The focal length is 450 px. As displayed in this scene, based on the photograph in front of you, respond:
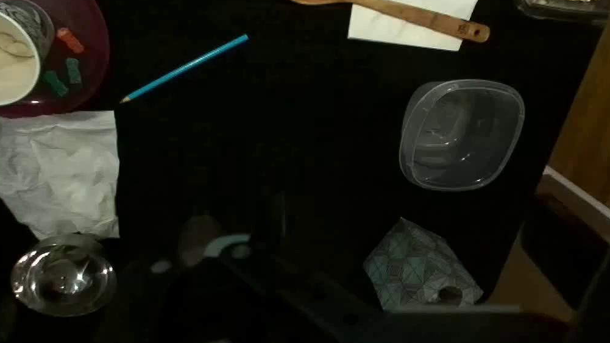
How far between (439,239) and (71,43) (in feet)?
2.002

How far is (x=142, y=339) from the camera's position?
0.086 metres

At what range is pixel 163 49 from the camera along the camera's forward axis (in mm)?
521

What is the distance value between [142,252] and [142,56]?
0.933 feet

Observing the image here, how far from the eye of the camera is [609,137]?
179.0cm

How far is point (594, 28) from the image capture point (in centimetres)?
63.7

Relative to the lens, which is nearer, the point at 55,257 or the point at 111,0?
the point at 111,0

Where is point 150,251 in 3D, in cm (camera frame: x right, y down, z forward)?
(-22.1, 11.5, 65.2)

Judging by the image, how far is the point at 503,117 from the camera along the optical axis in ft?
2.002

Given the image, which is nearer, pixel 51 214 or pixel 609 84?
pixel 51 214

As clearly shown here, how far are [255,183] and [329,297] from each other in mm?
554

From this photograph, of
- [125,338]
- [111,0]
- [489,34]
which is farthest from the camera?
[489,34]

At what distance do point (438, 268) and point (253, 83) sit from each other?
37.2 cm

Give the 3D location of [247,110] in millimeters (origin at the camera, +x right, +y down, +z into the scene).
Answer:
(-75, -79, 582)

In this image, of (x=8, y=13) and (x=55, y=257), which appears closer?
(x=8, y=13)

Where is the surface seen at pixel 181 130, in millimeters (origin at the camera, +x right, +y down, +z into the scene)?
(-157, -52, 574)

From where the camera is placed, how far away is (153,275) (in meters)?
0.105

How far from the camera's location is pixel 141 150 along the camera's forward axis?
57.5 centimetres

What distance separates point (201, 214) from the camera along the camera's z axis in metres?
0.643

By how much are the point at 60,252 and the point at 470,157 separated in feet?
1.897

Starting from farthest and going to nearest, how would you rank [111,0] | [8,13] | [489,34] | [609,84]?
[609,84], [489,34], [111,0], [8,13]

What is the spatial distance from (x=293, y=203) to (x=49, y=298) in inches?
13.43
